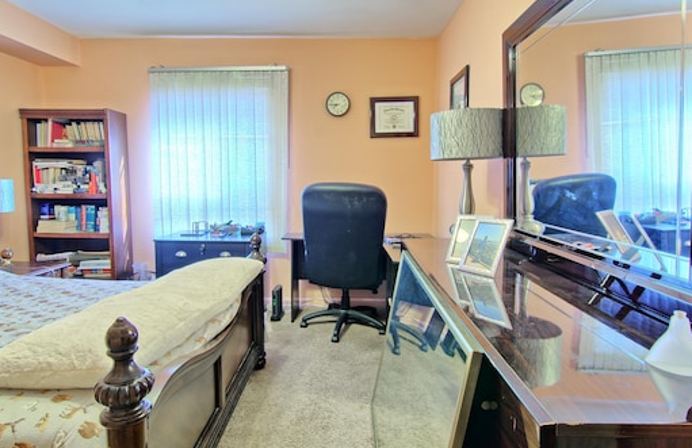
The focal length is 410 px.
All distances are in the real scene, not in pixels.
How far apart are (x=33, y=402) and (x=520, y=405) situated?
1085mm

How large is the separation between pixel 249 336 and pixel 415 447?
1.27 meters

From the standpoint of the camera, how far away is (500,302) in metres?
1.14

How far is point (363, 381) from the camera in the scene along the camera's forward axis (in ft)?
8.06

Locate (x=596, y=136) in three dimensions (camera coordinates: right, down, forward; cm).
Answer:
(76, -27, 126)

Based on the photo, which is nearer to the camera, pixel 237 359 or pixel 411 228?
pixel 237 359

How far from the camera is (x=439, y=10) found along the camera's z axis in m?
3.03

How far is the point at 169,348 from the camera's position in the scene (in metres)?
1.27

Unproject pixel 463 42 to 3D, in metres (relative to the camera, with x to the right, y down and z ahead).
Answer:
(0.83, -1.28, 2.87)

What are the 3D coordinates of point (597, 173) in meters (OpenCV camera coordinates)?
(0.77, -0.15, 1.27)

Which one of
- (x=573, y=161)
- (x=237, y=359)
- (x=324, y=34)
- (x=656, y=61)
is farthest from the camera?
(x=324, y=34)

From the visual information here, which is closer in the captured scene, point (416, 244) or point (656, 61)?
point (656, 61)

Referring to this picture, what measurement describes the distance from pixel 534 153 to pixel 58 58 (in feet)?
12.4

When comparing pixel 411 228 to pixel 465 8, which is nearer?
pixel 465 8

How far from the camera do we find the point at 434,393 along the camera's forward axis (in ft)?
4.00

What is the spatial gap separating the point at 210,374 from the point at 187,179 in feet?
8.08

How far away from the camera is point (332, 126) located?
371 centimetres

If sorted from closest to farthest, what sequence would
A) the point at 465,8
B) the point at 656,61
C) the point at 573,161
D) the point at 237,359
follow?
the point at 656,61 → the point at 573,161 → the point at 237,359 → the point at 465,8

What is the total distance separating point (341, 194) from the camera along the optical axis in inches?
110

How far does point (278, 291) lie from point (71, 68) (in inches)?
109

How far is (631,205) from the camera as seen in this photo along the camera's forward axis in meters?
1.13

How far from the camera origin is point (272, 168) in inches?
144

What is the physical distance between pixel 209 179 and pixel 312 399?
222 cm
